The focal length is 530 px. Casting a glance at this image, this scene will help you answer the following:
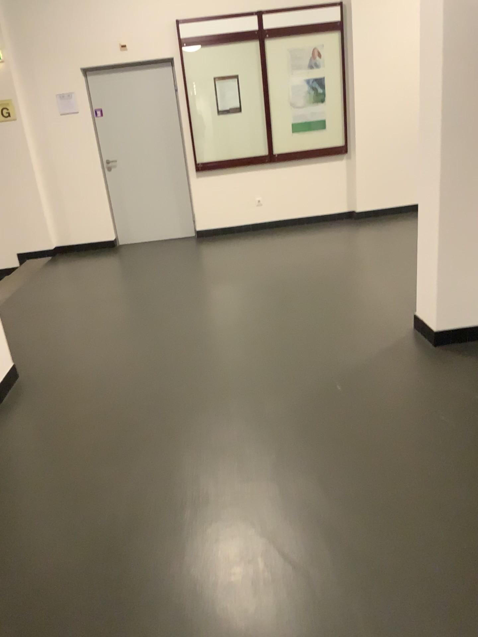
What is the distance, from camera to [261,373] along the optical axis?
2996 millimetres

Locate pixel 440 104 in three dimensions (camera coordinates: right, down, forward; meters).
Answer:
(1.00, -1.02, 2.62)

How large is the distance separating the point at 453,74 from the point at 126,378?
2.35 m

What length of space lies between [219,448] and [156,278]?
9.31 feet

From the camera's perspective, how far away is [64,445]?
2.50m

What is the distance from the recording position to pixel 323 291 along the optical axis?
4.18m

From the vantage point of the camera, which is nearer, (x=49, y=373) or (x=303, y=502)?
(x=303, y=502)

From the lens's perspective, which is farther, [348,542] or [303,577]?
[348,542]

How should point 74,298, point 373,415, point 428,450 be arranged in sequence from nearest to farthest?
point 428,450, point 373,415, point 74,298

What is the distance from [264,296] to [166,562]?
265cm

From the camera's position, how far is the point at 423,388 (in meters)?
2.66

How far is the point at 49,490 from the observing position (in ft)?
7.21

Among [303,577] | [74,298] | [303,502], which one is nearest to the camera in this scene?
[303,577]

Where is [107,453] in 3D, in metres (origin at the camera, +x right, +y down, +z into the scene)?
(-0.59, 0.64, 2.40)

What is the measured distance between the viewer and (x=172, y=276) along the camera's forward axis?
16.3ft

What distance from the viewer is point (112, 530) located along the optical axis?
1.94 metres

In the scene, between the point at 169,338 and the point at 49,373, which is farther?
the point at 169,338

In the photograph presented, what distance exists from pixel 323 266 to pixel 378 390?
2.27 meters

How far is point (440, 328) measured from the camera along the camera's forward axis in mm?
2994

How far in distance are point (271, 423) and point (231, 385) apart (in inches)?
17.7

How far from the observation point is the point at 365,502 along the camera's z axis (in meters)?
1.94

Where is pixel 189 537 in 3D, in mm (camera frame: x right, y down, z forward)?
(-171, 793, 1862)

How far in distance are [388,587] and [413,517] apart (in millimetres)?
320
